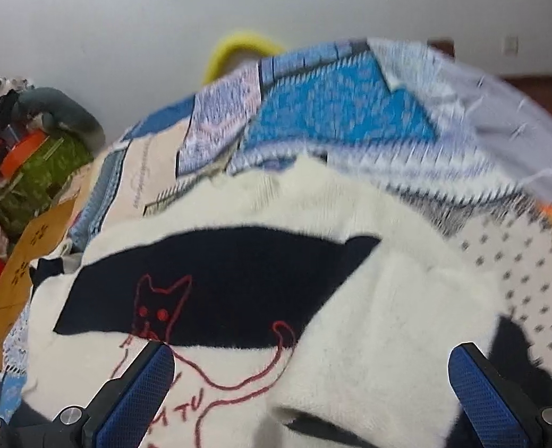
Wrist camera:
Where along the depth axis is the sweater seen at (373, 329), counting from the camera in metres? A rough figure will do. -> 0.16
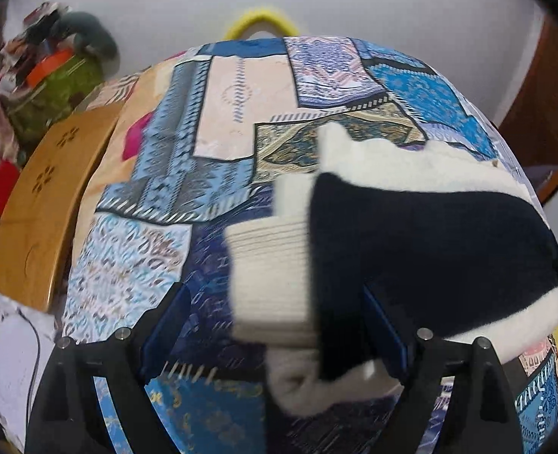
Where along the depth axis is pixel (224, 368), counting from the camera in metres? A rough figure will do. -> 0.13
